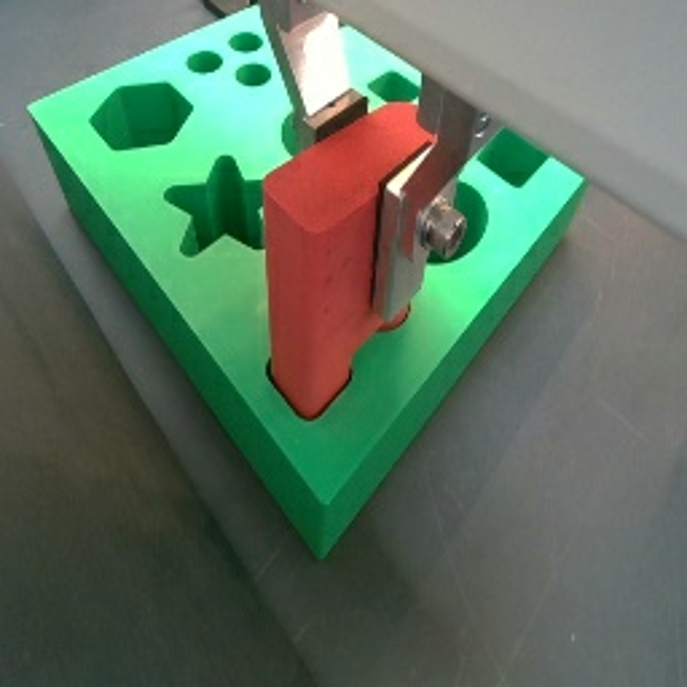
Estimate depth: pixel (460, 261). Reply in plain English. Its depth is about 20 centimetres.
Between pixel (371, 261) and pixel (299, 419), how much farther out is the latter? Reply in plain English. Approximately 3 centimetres.
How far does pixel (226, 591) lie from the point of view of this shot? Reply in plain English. Pixel (226, 591) sits about 17 centimetres away.
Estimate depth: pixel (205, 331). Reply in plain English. Somewhere near 17 centimetres.
